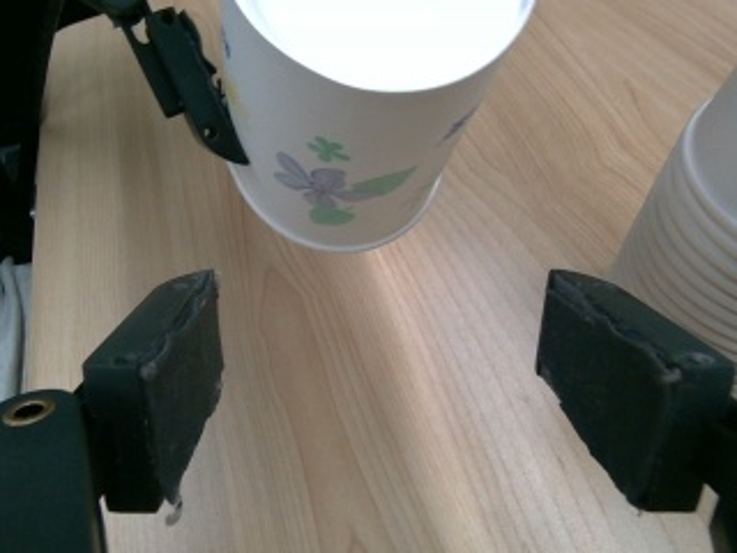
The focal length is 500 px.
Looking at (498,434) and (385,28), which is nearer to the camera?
(385,28)

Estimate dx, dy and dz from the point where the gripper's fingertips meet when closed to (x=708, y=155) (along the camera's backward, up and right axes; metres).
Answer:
(-0.015, 0.036, 0.081)

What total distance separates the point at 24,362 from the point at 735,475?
28.3 centimetres

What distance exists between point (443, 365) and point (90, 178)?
0.791ft

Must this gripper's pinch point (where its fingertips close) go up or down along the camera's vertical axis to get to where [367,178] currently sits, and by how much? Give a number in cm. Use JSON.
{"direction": "up", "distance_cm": 2.8}

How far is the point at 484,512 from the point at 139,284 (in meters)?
0.192

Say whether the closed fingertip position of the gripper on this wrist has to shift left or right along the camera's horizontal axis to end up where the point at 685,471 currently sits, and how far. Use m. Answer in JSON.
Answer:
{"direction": "right", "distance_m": 0.041}

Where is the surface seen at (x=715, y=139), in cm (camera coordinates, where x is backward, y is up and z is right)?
(-12.5, 3.3, 8.4)

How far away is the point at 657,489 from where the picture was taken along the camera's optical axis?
0.072 m

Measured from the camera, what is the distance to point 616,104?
0.284 meters

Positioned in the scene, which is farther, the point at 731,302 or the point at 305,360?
the point at 305,360

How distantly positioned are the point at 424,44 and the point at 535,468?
15.6 centimetres

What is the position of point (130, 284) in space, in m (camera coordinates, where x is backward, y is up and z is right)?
(-0.252, -0.004, -0.123)

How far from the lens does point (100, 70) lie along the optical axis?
0.364 meters

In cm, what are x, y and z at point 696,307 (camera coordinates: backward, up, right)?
(-14.5, -0.9, 9.2)

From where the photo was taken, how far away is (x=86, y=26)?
40.2 centimetres

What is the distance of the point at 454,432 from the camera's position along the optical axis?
19.5 centimetres

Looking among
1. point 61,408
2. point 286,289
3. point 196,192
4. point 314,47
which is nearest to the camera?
point 61,408

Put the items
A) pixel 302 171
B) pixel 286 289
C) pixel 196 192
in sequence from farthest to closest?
pixel 196 192 → pixel 286 289 → pixel 302 171

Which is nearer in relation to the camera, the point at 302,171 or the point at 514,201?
the point at 302,171

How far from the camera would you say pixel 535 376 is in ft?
0.670

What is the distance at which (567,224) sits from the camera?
24.3cm

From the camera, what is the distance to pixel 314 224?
0.131 metres

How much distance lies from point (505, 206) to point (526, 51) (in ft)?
0.422

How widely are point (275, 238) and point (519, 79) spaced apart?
0.579 ft

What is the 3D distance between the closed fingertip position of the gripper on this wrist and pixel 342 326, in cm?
11.5

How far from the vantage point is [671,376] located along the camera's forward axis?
0.068 meters
